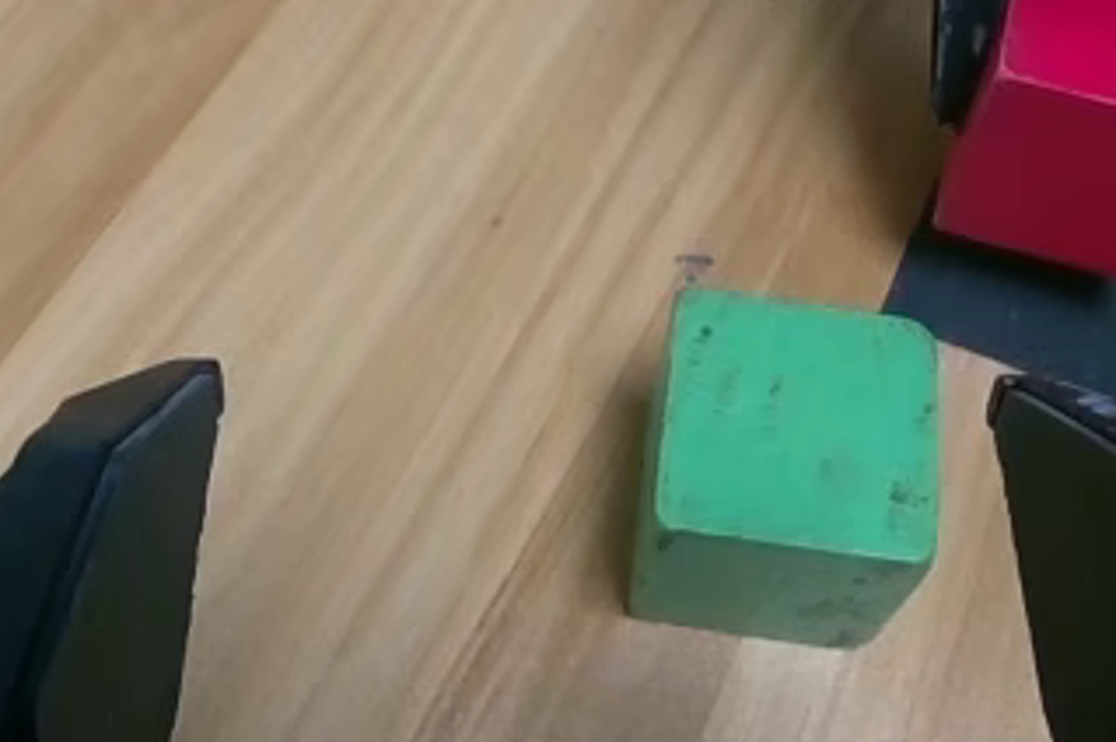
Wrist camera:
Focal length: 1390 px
Q1. width of the green block at [795, 463]?
(A) 72 mm
(B) 41 mm
(C) 124 mm
A1. (B) 41 mm

Q2. How distant is the green block at [795, 463] from the red block at [1107, 96]?
(A) 78 mm
(B) 11 mm
(C) 41 mm
(D) 22 mm
A2. (A) 78 mm

